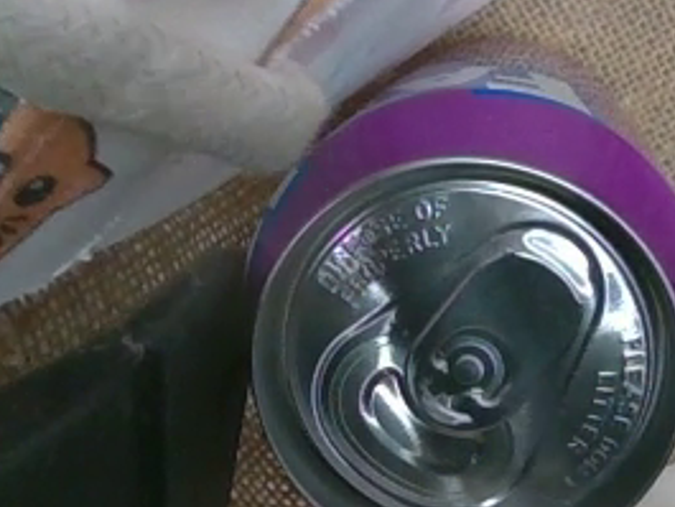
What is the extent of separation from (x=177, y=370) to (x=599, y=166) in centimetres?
5.3

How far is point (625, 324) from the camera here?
0.116 meters

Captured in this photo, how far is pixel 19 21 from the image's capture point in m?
0.080

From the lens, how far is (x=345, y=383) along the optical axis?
12.2 cm

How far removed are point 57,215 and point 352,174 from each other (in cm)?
3.3

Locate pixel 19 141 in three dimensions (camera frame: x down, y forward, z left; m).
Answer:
(-0.010, 0.093, 0.028)

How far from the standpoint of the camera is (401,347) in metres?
0.119

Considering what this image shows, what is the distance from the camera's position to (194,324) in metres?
0.118

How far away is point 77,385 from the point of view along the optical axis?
0.099m

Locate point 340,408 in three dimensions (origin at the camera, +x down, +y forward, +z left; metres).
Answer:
(0.018, 0.122, -0.001)

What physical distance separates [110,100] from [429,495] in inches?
2.41

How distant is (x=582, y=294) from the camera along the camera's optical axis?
11.5 cm

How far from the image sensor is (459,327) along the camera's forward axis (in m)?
0.118

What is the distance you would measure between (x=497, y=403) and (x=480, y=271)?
16 millimetres

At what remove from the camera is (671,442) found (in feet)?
0.387

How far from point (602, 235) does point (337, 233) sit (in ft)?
0.102

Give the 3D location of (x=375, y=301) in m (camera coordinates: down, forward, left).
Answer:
(0.006, 0.120, -0.005)
